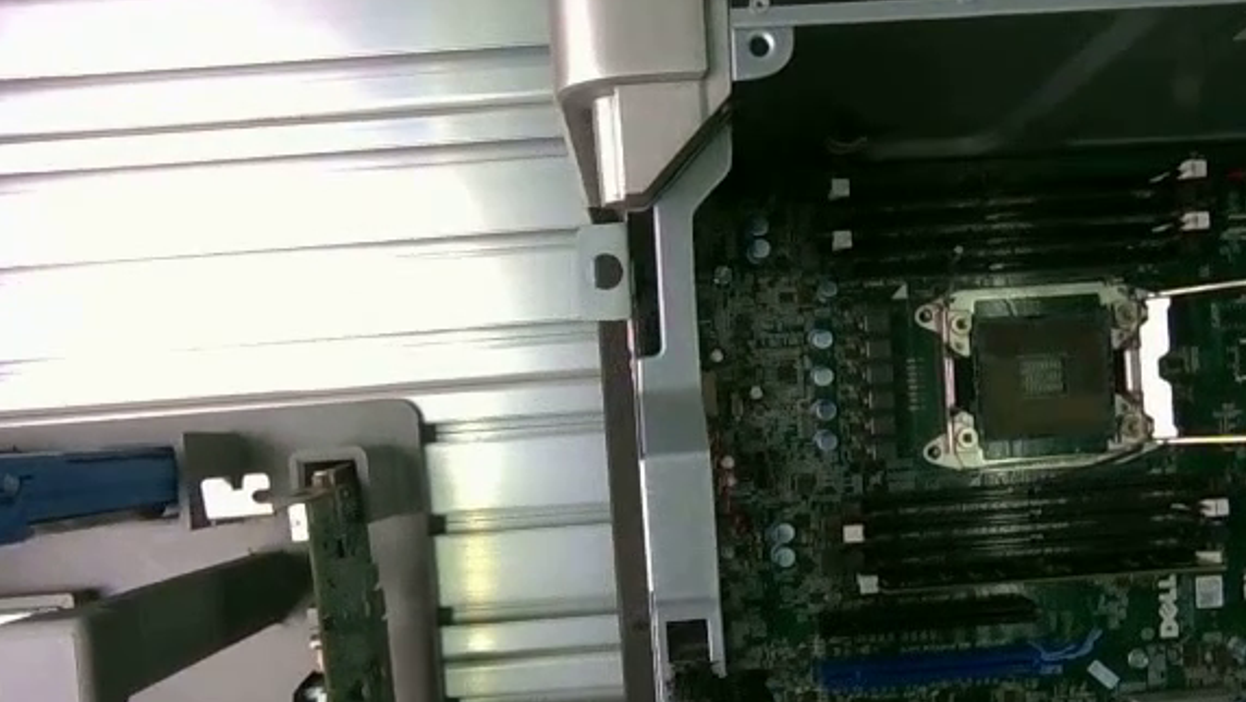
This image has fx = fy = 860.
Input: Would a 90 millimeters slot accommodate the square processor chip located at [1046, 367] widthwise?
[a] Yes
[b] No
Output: [a] Yes
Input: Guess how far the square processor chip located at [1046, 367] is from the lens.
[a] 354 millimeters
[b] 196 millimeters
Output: [a] 354 millimeters
